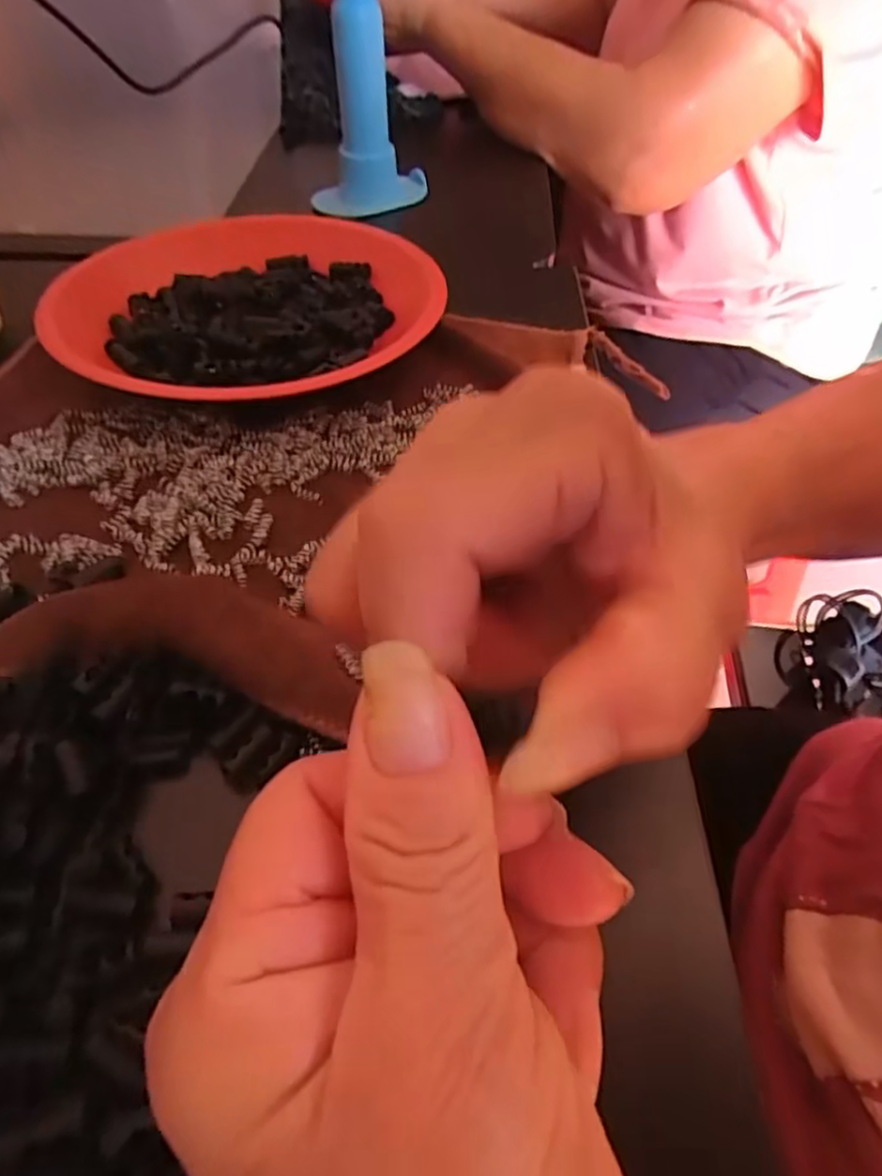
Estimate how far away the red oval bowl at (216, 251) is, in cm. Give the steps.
Edges: (35, 308), (446, 308)
Real size ≈ 21.1 cm
Size in pixels = 446 − 35 = 411 px
Focal length ≈ 700 px
Distance from the camera = focal length × real size / size in pixels = 700 × 21.1 / 411 = 35.9 cm
